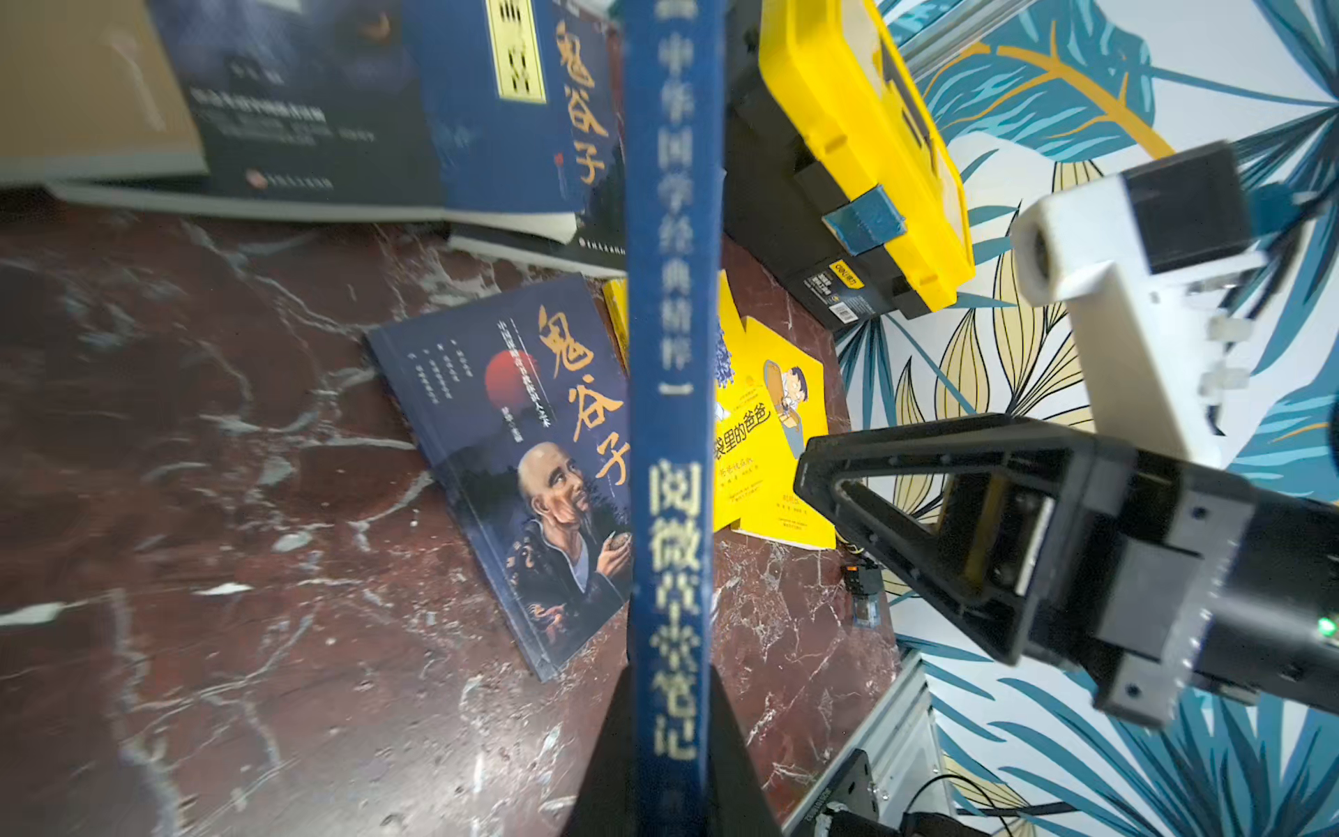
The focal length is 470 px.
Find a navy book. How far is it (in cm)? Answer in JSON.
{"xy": [504, 373], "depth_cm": 29.3}
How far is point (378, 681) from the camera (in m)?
0.23
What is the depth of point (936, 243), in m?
0.48
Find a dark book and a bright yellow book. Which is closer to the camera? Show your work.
Dark book: at (369, 109), depth ≈ 25.2 cm
Bright yellow book: at (778, 515), depth ≈ 46.5 cm
Comparison: 25.2 < 46.5
Answer: dark book
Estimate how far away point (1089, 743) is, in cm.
54.6
